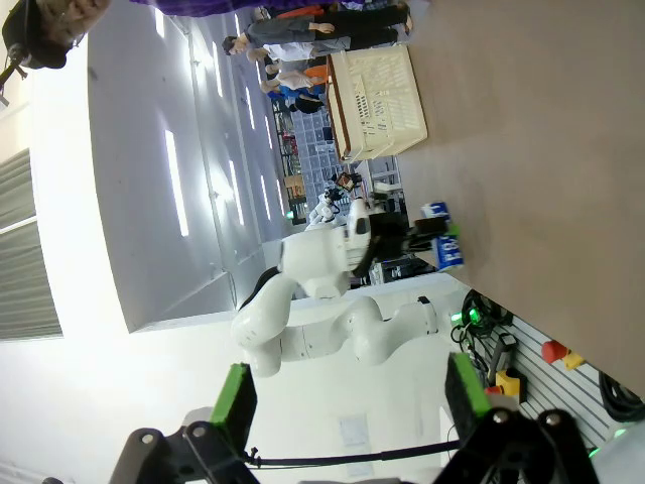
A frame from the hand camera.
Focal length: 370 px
Would the surface at column 487, row 350 be more than 0.4 metres from the camera in this shot? Reply YES or NO. Answer: YES.
ok so the surface at column 593, row 55 and the surface at column 47, row 202, which one is further away from the camera in this shot Answer: The surface at column 47, row 202.
camera to the surface at column 139, row 17 distance pls
Measure in m. Answer: 2.35 metres.
Give me the range from the camera to the surface at column 633, row 297. Measure in m. Answer: 0.25 metres.
